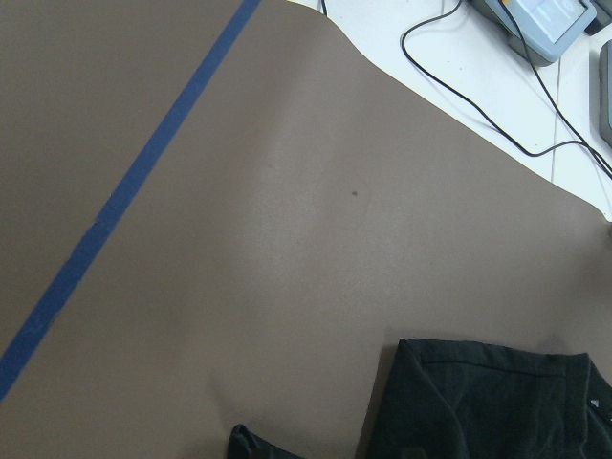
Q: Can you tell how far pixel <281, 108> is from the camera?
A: The range from the camera to pixel <281, 108> is 29.5 centimeters.
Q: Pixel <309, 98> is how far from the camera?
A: From the lens, pixel <309, 98> is about 30.8 centimeters away.
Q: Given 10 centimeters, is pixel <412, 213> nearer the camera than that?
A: No
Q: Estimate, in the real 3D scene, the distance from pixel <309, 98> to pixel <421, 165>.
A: The vector from pixel <309, 98> to pixel <421, 165> has a length of 9.7 centimeters.
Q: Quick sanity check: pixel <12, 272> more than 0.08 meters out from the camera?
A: Yes
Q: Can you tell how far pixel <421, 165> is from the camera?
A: The depth of pixel <421, 165> is 33.2 centimeters.
